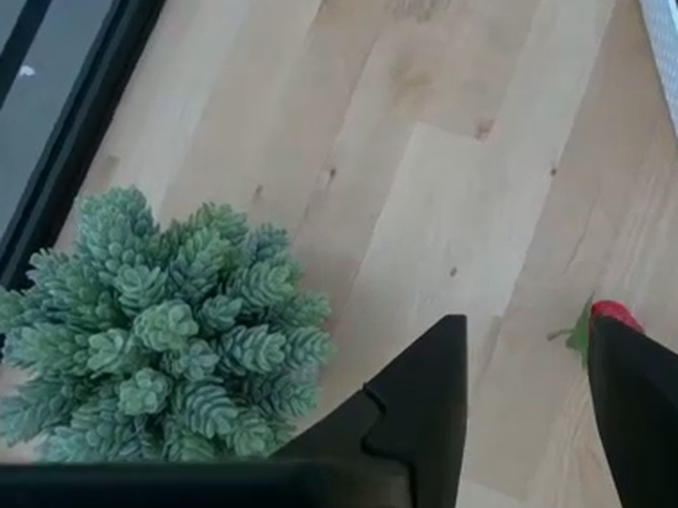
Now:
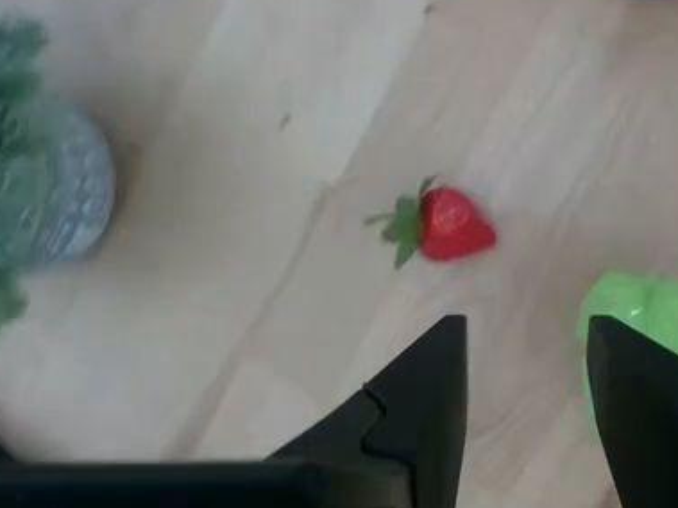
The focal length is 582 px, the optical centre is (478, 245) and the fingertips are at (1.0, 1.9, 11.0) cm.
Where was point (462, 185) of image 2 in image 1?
[608, 298]
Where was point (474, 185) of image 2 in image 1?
[615, 296]
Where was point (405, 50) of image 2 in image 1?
[540, 205]
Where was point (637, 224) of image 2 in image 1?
out of view
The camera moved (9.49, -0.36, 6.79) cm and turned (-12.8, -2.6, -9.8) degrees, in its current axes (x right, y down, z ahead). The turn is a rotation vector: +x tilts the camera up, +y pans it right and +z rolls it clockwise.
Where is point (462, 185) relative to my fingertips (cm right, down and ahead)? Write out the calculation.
Match in image 1: (608, 298)
Lens distortion: small
With the camera's turn undone = (608, 298) rotated by (12.8, 2.6, 9.8) degrees = (636, 192)
Disparity in x = 636 - 462 = 174 px
Pixels from centre = 636 - 478 = 158 px
Depth = (focal length × move right - pixels from centre × move ahead) / disparity = (582 × 9.49 - 158 × 6.79) / 174 = (5523.18 - 1072.82) / 174 = 4450.36 / 174 = 25.6 cm
Right of the camera = (x - centre x) × depth / focal length = (462 - 478) × 25.6 / 582 = -0.7 cm
Down from the camera = (y - centre y) × depth / focal length = (185 - 245) × 25.6 / 582 = -2.6 cm
From the fingertips = (right, down, depth) - fingertips = (-0.7, -2.6, 25.6) - (1.0, 1.9, 11.0) = (-1.7, -4.5, 14.6) cm
Would closing now pinch that exact spot? no
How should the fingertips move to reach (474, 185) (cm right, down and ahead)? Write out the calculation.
Match in image 1: (615, 296)
Lens distortion: small
With the camera's turn undone = (615, 296) rotated by (12.8, 2.6, 9.8) degrees = (644, 191)
Disparity in x = 644 - 474 = 170 px
Pixels from centre = 644 - 478 = 166 px
Depth = (focal length × move right - pixels from centre × move ahead) / disparity = (582 × 9.49 - 166 × 6.79) / 170 = (5523.18 - 1127.14) / 170 = 4396.04 / 170 = 25.9 cm
Right of the camera = (x - centre x) × depth / focal length = (474 - 478) × 25.9 / 582 = -0.2 cm
Down from the camera = (y - centre y) × depth / focal length = (185 - 245) × 25.9 / 582 = -2.7 cm
From the fingertips = (right, down, depth) - fingertips = (-0.2, -2.7, 25.9) - (1.0, 1.9, 11.0) = (-1.2, -4.6, 14.9) cm
Would closing now pinch that exact spot? no
